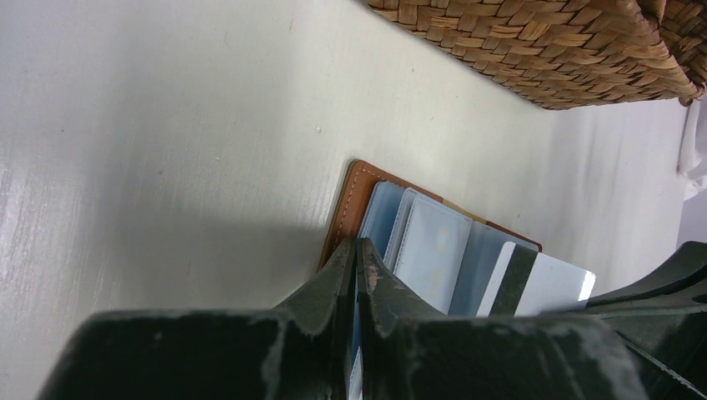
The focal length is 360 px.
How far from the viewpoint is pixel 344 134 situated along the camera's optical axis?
14.7 centimetres

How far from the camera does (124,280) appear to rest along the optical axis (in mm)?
105

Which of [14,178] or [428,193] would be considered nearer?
[14,178]

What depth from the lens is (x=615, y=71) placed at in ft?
0.542

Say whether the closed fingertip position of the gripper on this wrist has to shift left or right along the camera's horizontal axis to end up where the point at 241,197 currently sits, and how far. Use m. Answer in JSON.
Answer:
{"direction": "left", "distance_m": 0.038}

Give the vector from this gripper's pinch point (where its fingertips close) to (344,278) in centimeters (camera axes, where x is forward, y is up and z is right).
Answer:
(-4.9, -0.3, -0.2)

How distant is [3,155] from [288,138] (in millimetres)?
77

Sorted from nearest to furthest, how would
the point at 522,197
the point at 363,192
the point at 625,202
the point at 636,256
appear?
1. the point at 363,192
2. the point at 522,197
3. the point at 625,202
4. the point at 636,256

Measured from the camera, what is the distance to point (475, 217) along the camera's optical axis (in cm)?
20.9

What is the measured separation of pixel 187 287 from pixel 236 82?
69mm

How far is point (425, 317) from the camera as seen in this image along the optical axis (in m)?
0.073

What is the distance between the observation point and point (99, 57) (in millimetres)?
96

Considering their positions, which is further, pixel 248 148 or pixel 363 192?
pixel 363 192

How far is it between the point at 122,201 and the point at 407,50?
0.129m

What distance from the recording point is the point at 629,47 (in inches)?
5.53

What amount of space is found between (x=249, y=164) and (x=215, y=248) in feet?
0.100

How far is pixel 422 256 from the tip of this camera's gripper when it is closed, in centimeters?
3.6

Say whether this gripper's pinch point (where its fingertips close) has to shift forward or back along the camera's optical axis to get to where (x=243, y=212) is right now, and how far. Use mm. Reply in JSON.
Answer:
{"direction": "back", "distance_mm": 24}

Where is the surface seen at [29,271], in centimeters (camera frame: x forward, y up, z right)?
(9.2, -1.8, -8.5)

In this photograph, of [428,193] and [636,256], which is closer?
[428,193]

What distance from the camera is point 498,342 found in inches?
1.24

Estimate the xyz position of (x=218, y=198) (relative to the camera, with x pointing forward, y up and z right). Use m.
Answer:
(0.119, 0.001, -0.047)

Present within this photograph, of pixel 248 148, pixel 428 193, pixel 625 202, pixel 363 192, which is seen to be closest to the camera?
pixel 248 148

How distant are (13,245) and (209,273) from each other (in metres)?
0.049

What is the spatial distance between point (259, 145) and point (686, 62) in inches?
9.24

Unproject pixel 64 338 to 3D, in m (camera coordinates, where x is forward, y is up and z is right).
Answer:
(0.097, -0.038, -0.080)

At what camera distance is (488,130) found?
8.26 inches
